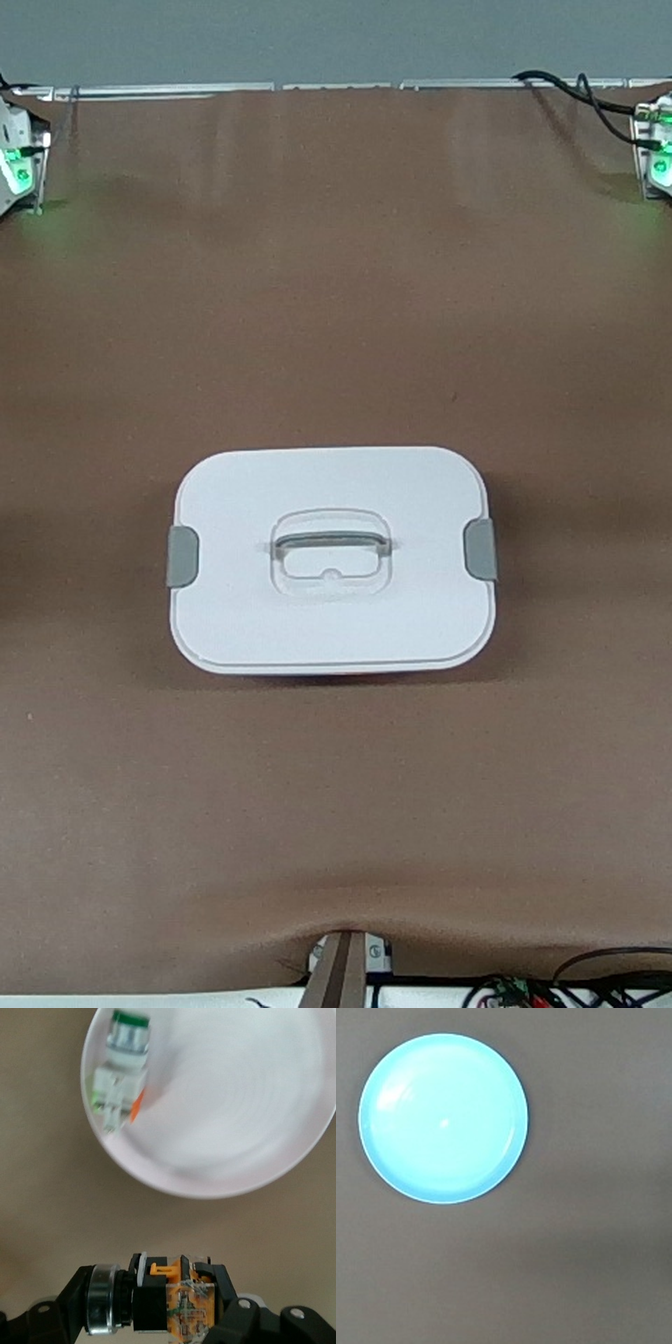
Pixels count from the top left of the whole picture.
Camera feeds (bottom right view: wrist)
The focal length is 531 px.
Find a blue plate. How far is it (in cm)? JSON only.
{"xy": [443, 1116], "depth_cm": 59.1}
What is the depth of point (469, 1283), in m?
0.619
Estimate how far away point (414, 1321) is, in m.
0.623
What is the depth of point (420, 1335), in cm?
62.5
